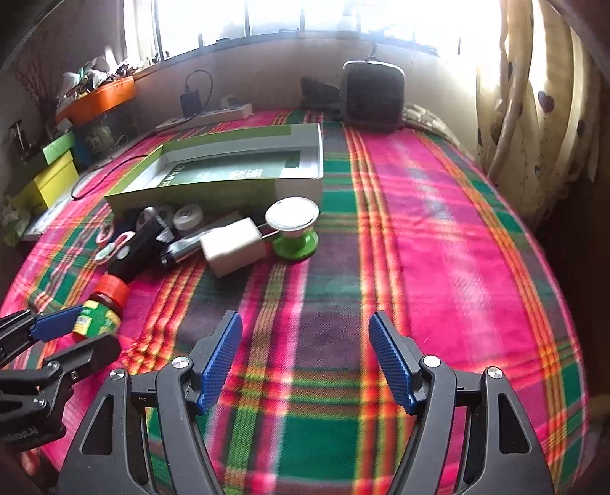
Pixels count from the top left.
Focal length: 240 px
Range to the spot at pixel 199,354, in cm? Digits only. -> 7.7
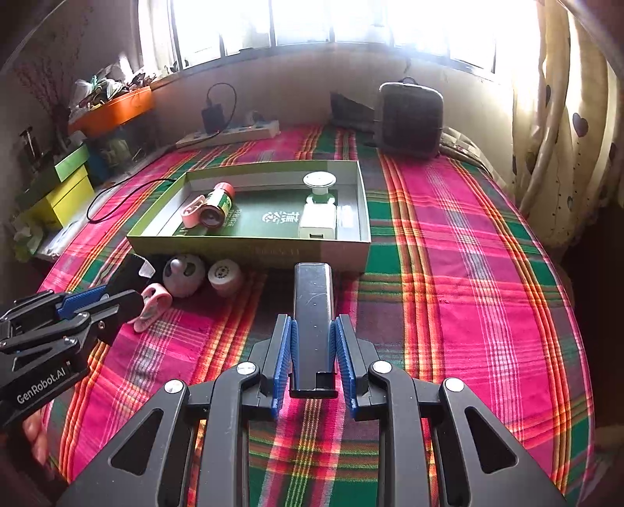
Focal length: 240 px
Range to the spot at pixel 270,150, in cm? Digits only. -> 40.1
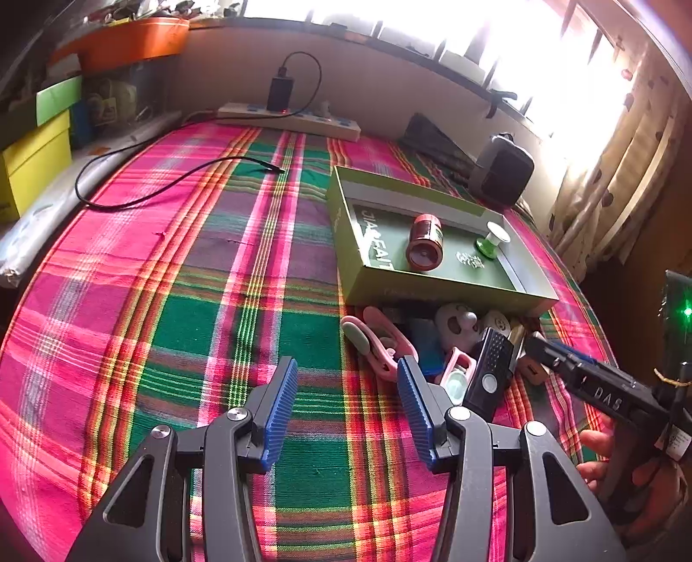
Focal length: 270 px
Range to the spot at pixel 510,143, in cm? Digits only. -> 35.4
